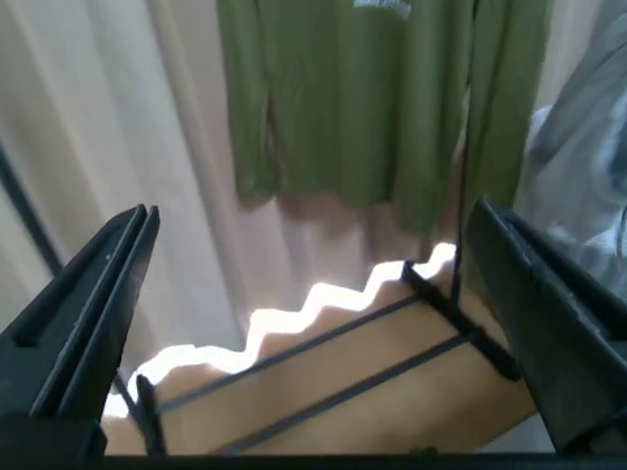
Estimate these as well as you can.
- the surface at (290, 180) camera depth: 0.770m
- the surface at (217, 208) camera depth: 0.831m
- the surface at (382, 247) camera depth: 1.060m
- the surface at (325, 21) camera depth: 0.600m
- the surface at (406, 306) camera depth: 1.099m
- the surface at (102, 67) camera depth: 0.626m
